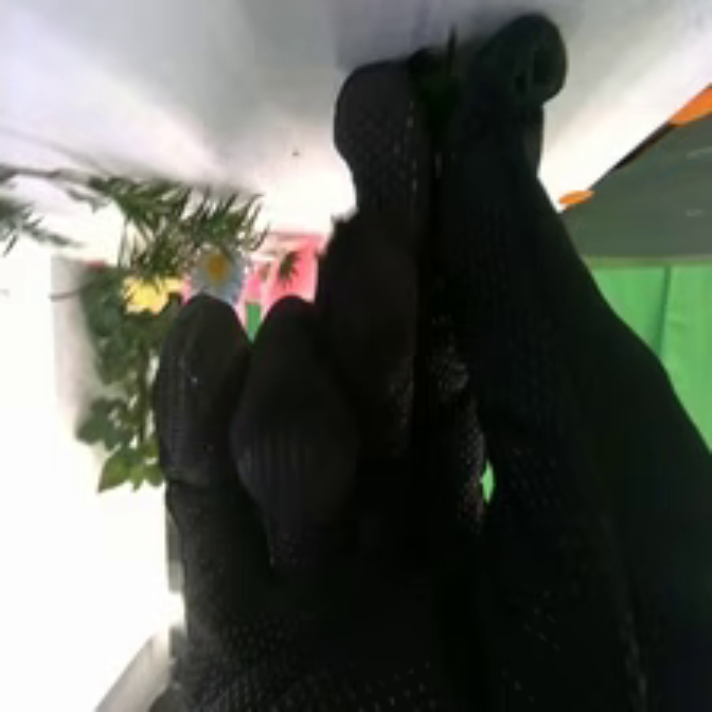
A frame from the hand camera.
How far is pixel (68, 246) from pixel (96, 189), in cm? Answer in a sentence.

Pixel (68, 246) and pixel (96, 189) are 7.2 centimetres apart.

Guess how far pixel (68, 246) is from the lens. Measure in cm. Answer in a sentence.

Along the camera's viewing axis, pixel (68, 246) is 17.2 centimetres out.

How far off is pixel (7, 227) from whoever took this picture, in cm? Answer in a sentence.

The range from the camera to pixel (7, 227) is 15.2 centimetres.

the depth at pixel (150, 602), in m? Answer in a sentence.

From where the picture was taken, pixel (150, 602) is about 3.178 metres away.

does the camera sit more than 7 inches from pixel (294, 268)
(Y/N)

Y

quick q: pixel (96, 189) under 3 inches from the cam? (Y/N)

N

